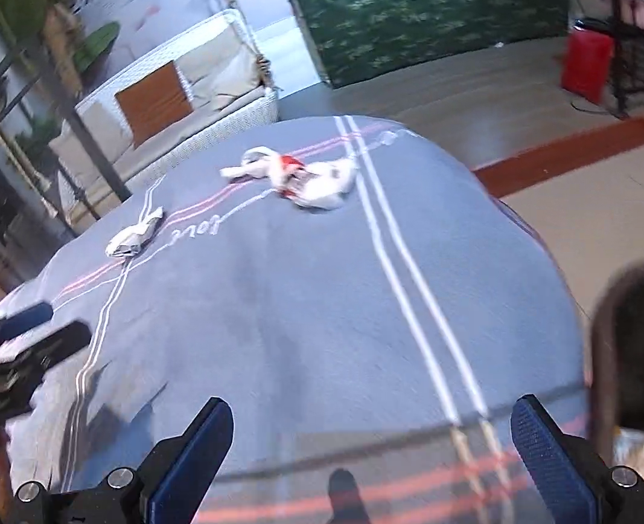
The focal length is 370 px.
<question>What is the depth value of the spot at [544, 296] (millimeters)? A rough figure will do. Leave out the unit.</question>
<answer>170</answer>
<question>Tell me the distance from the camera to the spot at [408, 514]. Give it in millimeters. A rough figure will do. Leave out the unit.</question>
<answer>120</answer>
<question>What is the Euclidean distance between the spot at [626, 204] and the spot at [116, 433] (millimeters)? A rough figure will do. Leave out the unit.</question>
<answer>1392</answer>
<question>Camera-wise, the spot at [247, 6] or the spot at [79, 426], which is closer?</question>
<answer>spot at [79, 426]</answer>
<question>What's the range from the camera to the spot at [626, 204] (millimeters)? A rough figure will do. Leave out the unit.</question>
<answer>926</answer>
